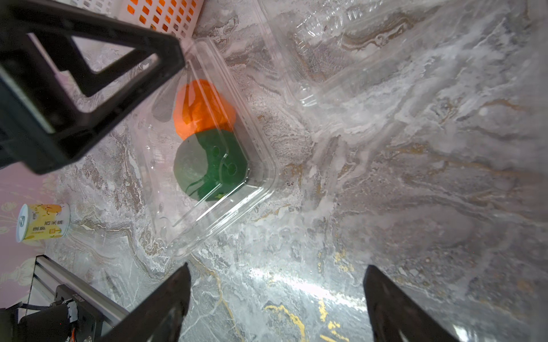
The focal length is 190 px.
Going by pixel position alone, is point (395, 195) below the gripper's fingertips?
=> no
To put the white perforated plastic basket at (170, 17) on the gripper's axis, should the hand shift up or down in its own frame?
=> up
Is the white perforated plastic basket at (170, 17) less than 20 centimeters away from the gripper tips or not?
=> no
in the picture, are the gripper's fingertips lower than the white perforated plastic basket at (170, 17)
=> yes
